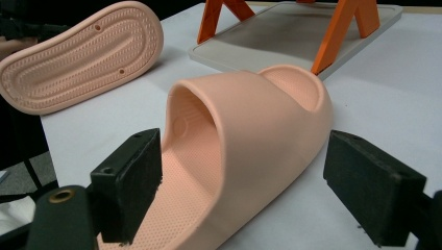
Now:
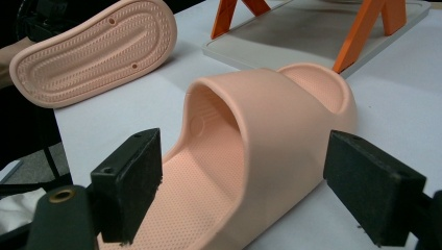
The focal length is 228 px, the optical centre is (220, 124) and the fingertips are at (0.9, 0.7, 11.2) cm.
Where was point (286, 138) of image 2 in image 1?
[261, 135]
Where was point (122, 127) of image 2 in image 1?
[109, 132]
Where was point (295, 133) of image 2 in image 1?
[270, 131]
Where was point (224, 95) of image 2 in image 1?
[202, 96]
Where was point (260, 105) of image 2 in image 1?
[236, 105]
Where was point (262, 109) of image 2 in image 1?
[238, 109]
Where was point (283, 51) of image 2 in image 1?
[265, 54]
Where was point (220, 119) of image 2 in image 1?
[203, 120]
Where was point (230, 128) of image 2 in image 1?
[213, 128]
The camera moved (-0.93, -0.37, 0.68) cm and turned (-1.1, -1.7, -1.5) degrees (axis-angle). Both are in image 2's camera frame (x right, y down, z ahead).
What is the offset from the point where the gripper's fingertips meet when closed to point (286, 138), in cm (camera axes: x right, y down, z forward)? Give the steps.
In image 1: (261, 135)
Lens distortion: small
Without the rotation = (261, 135) rotated by (1.1, 1.7, 1.5) degrees = (268, 132)
Disparity in x = 268 - 286 = -18 px
Pixels from centre = 268 - 220 = 48 px
Depth = (focal length * move right - pixels from centre * move ahead) / disparity = (228 * (-0.93) - 48 * 0.68) / (-18) = (-212.04 - 32.64) / (-18) = -244.68 / (-18) = 13.6 cm
Right of the camera = (x - centre x) * depth / focal length = (286 - 220) * 13.6 / 228 = 3.9 cm
Down from the camera = (y - centre y) * depth / focal length = (138 - 124) * 13.6 / 228 = 0.8 cm
From the fingertips = (right, down, depth) - fingertips = (3.9, 0.8, 13.6) - (0.9, 0.7, 11.2) = (3.0, 0.1, 2.4) cm
Between the fingers? no
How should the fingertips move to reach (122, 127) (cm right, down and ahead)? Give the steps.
In image 1: (109, 132)
Lens distortion: small
Without the rotation = (109, 132) rotated by (1.1, 1.7, 1.5) degrees = (117, 125)
Disparity in x = 117 - 122 = -5 px, too small to triangulate
Estimated depth ≈ 28.8 cm
Right of the camera = (x - centre x) * depth / focal length = (122 - 220) * 28.8 / 228 = -12.4 cm
Down from the camera = (y - centre y) * depth / focal length = (127 - 124) * 28.8 / 228 = 0.4 cm
From the fingertips = (right, down, depth) - fingertips = (-12.4, 0.4, 28.8) - (0.9, 0.7, 11.2) = (-13.3, -0.3, 17.6) cm
Between the fingers? no
